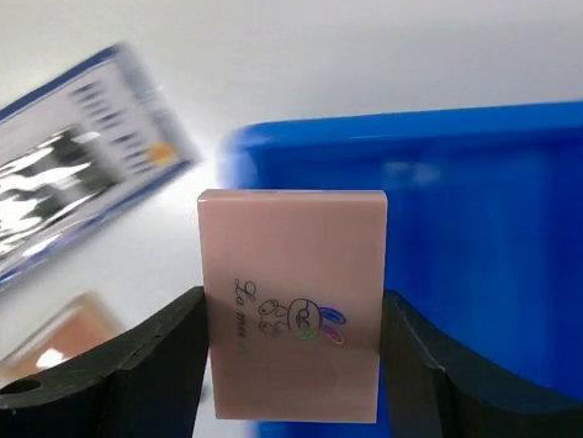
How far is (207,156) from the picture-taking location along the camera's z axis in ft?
0.909

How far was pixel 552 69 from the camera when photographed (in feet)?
0.903

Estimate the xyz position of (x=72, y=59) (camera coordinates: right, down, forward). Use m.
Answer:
(-0.121, -0.087, 0.273)

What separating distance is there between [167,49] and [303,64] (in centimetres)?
7.6

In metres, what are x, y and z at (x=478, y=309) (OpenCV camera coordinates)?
(0.109, 0.052, 0.275)

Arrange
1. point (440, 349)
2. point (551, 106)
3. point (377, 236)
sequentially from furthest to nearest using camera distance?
point (551, 106) > point (377, 236) > point (440, 349)

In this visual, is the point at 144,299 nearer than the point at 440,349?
No

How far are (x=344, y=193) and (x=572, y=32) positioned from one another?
227 millimetres

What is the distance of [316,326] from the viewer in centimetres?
13.8

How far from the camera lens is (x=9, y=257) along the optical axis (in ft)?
0.863

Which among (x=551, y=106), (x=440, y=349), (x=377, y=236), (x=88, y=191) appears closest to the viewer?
(x=440, y=349)

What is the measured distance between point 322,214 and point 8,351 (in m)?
0.243

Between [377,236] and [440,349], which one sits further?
[377,236]

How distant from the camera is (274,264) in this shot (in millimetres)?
134

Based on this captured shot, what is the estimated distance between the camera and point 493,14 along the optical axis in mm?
273

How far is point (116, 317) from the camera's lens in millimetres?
281

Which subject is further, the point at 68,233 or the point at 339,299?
the point at 68,233

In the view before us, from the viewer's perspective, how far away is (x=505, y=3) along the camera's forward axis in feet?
0.896

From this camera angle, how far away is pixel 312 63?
27.5 cm

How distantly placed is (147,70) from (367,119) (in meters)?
0.142

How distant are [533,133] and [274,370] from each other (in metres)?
0.149

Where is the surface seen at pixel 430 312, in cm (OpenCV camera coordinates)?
(8.1, 5.4, 27.5)

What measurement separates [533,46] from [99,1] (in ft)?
0.804
